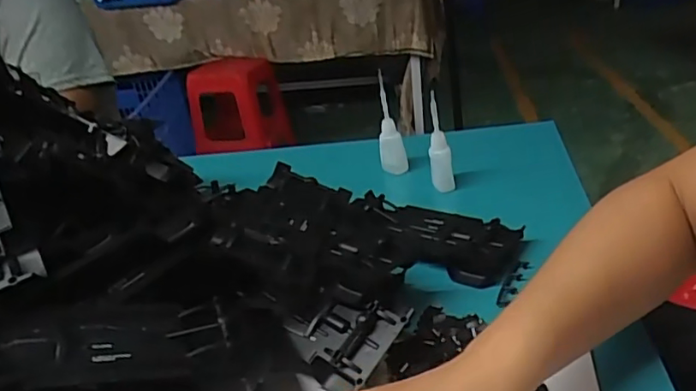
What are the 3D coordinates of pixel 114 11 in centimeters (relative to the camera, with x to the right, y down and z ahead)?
(-94.0, -74.5, 252.1)

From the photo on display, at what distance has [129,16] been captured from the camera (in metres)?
2.542

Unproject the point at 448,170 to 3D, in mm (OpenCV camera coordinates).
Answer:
(110, -27, 633)

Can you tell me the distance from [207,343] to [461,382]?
173 millimetres

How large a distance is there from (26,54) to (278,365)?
72.8 centimetres

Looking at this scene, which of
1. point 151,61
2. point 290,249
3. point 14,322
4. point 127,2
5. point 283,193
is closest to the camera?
point 14,322

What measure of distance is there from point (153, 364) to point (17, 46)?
0.717m

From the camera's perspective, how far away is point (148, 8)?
2.507m

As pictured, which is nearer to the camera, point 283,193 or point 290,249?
point 290,249

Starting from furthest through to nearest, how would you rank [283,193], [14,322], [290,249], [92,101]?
[92,101] > [283,193] > [290,249] > [14,322]

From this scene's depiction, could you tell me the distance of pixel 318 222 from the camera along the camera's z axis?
0.489 meters

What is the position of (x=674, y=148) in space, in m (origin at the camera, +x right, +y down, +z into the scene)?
(1.460, -0.212, 2.509)

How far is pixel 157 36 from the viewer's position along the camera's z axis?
2630 mm

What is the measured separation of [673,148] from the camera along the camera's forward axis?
251.2 cm

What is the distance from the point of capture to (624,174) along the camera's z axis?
2445 mm

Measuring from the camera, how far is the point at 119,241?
0.438 meters

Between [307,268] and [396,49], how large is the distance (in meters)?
2.447

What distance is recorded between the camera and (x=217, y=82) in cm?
262.1

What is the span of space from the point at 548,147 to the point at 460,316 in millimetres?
302

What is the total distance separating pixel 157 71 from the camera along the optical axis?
272.8cm

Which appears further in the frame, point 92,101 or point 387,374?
point 92,101

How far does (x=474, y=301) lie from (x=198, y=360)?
0.721 feet
